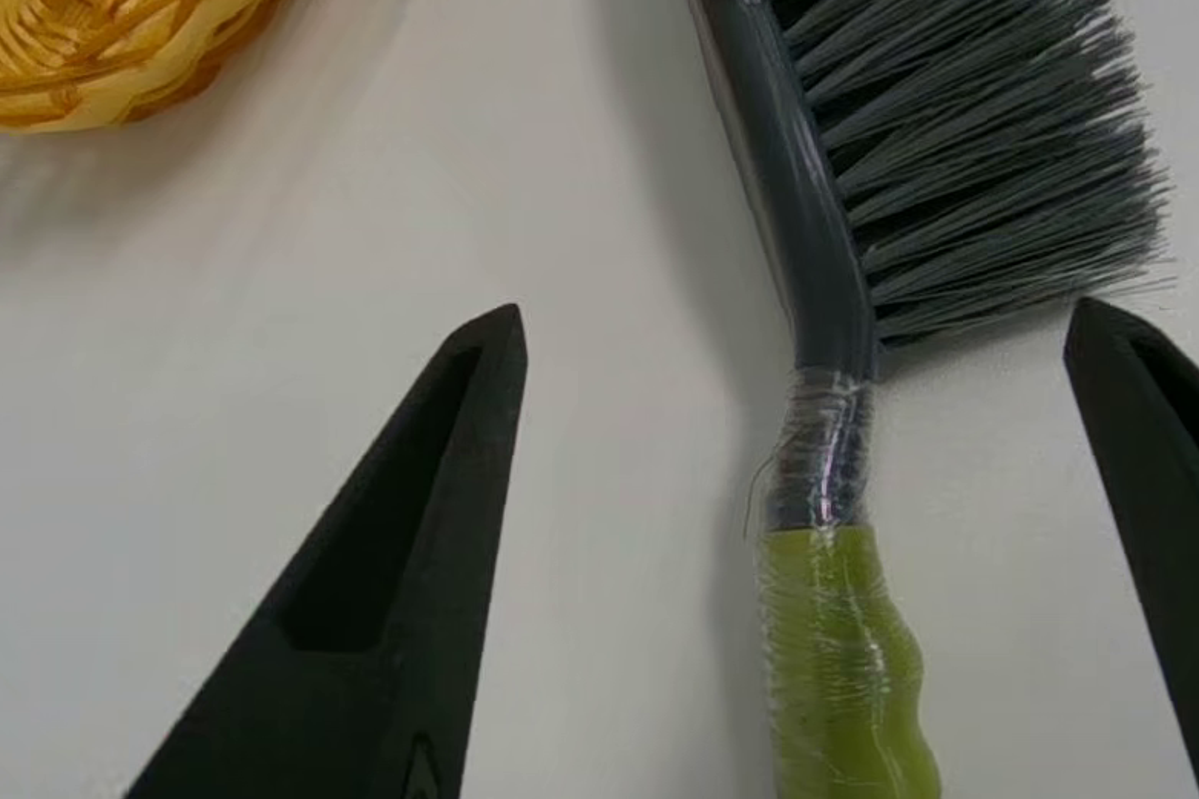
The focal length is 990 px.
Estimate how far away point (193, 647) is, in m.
0.209
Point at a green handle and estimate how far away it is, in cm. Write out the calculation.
Location: (844, 655)
Endpoints: (774, 729), (915, 708)
Apparent size = √((915 − 774)² + (729 − 708)²) = 143 px
True size ≈ 2.5 cm
Distance from the camera = focal length × true size ÷ apparent size = 990 × 2.5 ÷ 143 = 17.3 cm
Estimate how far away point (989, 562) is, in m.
0.198
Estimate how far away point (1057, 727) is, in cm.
18.9
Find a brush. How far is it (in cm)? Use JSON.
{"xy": [919, 52], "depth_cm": 19.1}
